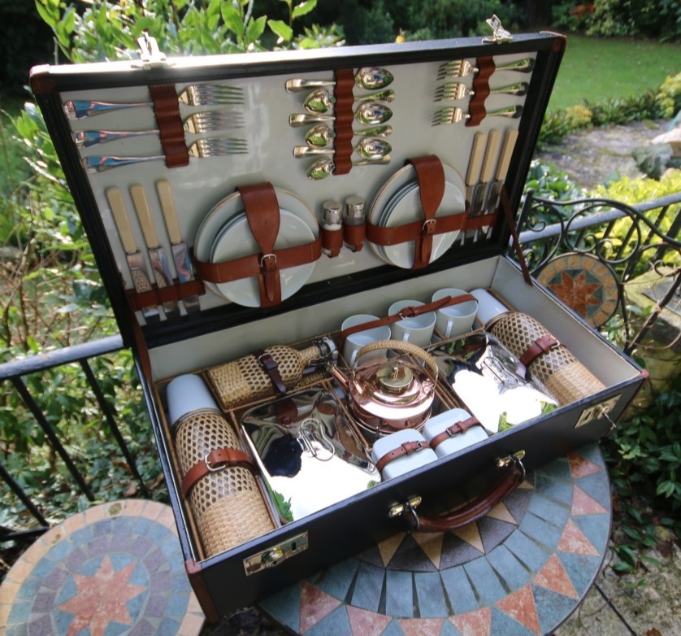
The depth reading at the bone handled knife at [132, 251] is 84.6 cm.
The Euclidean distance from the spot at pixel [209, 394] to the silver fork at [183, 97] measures 40.2 cm.
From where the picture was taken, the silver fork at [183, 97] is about 76.6 cm away.
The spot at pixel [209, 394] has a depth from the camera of 92.7 cm.
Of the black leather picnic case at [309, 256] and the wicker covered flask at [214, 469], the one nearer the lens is the wicker covered flask.
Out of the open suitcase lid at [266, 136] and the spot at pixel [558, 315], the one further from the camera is the spot at pixel [558, 315].
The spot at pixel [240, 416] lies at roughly 91.1 cm from the camera.
